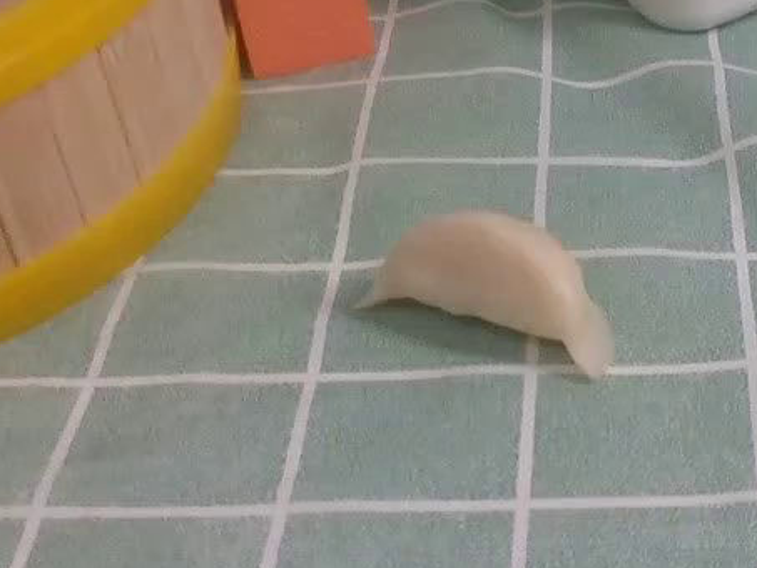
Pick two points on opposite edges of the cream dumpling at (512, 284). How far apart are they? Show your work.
True span ≈ 4.9 cm
Opposite edges: (391, 247), (604, 312)
Span in pixels = √((604 - 391)² + (312 - 247)²) = 223 px
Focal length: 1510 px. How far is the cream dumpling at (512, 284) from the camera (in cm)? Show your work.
Depth = focal length · true span / span in pixels = 1510 · 4.9 / 223 = 33.2 cm
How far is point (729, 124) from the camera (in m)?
0.39
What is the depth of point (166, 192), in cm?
36.5
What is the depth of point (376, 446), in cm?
31.1
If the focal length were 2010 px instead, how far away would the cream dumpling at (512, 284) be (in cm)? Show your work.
Depth = focal length · true span / span in pixels = 2010 · 4.9 / 223 = 44.2 cm
